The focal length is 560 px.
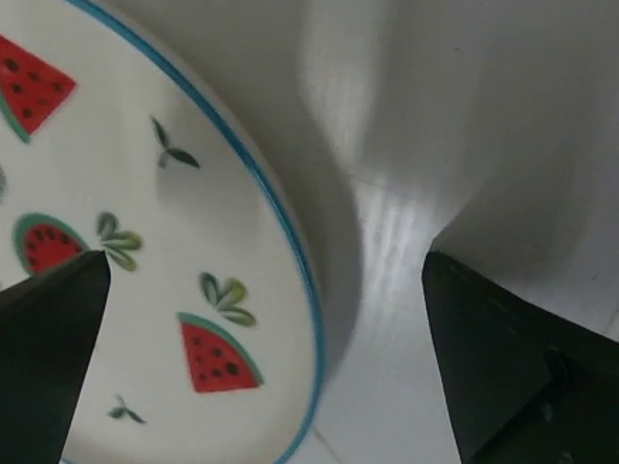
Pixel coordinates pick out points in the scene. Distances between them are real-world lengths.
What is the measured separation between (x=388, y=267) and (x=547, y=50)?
0.068 m

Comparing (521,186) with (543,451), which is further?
(521,186)

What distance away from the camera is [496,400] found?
0.336 feet

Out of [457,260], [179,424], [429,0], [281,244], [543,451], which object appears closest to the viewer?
[543,451]

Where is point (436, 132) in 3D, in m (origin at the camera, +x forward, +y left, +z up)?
(0.131, -0.030, 0.023)

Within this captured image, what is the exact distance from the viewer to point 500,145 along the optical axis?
0.127 metres

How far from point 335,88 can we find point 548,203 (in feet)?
0.185

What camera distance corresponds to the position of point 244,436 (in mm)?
212

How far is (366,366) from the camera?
0.177 m

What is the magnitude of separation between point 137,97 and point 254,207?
45 millimetres

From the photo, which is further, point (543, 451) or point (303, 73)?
point (303, 73)

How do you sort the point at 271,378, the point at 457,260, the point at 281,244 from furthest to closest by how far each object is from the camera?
the point at 271,378 → the point at 281,244 → the point at 457,260

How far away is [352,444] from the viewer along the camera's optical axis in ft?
0.649

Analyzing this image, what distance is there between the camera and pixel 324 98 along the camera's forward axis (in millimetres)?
136

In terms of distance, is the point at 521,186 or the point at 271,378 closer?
the point at 521,186

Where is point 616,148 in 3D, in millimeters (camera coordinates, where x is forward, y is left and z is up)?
(119, -65, 18)

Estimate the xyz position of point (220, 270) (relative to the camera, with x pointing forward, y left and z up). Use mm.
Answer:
(172, 27, -12)

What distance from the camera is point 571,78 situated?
11.5 centimetres

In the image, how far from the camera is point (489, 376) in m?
0.106

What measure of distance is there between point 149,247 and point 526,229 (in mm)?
112

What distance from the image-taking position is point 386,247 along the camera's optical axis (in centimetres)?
15.2

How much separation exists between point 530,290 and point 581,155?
3.8cm

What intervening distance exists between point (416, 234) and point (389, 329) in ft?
0.112
